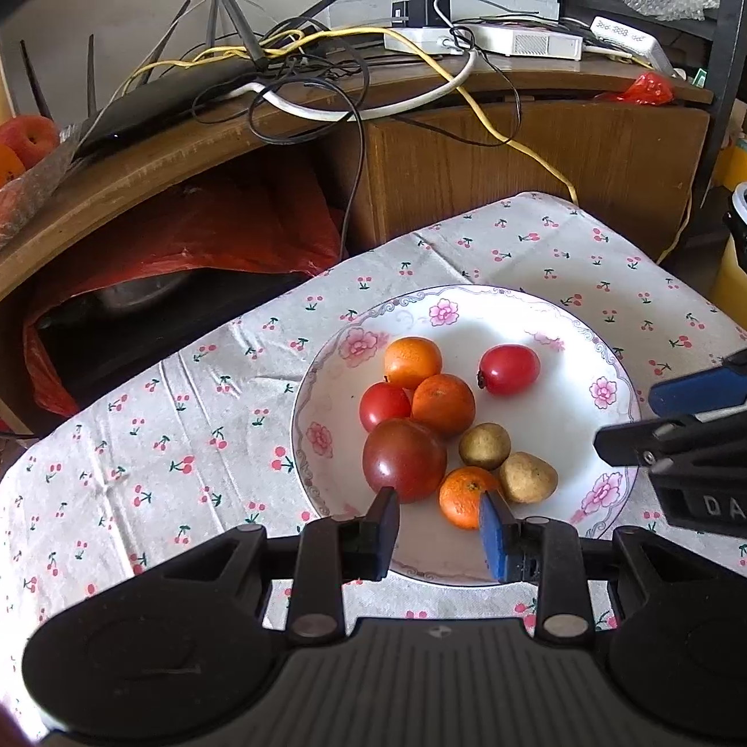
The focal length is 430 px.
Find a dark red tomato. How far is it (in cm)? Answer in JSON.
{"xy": [402, 455], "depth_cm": 19.0}
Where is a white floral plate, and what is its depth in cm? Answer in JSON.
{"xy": [581, 392], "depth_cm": 23.9}
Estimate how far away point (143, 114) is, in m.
0.243
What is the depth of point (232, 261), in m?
0.322
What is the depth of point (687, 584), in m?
0.063
